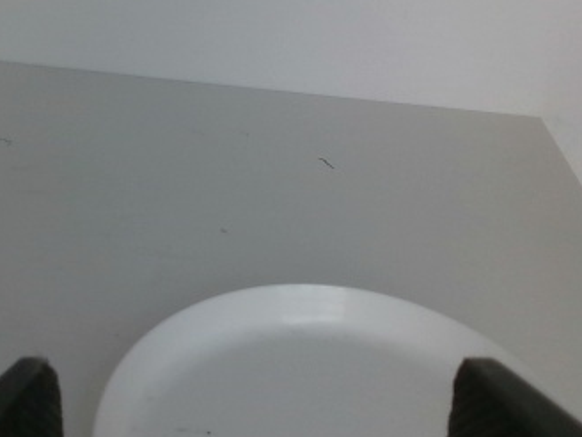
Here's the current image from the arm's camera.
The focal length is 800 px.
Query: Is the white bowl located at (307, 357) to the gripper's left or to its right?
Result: Relative to the end effector, the white bowl located at (307, 357) falls on the right.
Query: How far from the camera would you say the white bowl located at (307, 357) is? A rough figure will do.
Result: Relative to the camera, the white bowl located at (307, 357) sits at a depth of 0.37 m.
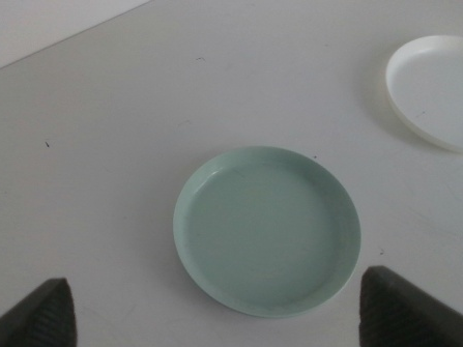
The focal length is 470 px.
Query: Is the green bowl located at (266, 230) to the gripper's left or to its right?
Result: Relative to the end effector, the green bowl falls on the right.
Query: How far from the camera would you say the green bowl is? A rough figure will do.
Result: Relative to the camera, the green bowl sits at a depth of 0.51 m.
